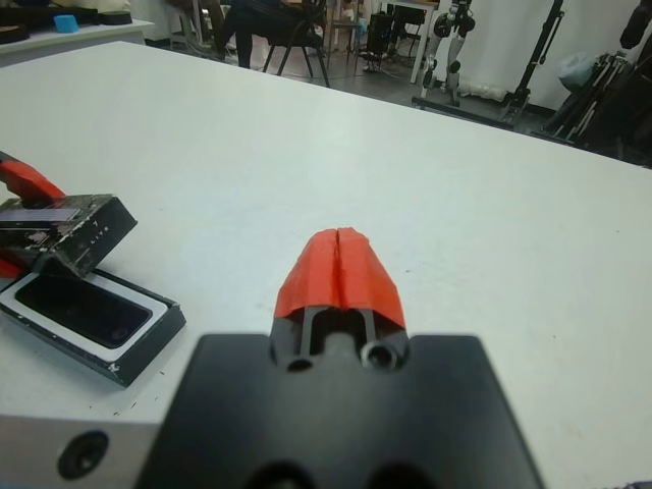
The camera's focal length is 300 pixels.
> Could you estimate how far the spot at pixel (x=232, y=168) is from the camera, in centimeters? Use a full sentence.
The distance between the lens and the spot at pixel (x=232, y=168) is 35.6 centimeters.
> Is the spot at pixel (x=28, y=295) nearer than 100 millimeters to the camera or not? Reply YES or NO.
NO
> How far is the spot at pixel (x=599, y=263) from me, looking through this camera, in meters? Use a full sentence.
The estimated depth of the spot at pixel (x=599, y=263) from the camera is 0.297 meters.
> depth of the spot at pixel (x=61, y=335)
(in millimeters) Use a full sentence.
The camera is separated from the spot at pixel (x=61, y=335) by 167 millimeters.
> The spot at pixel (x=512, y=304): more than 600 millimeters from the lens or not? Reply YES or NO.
NO
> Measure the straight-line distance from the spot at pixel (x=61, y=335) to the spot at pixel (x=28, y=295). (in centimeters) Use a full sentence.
From the spot at pixel (x=61, y=335) to the spot at pixel (x=28, y=295) it is 4.4 centimeters.
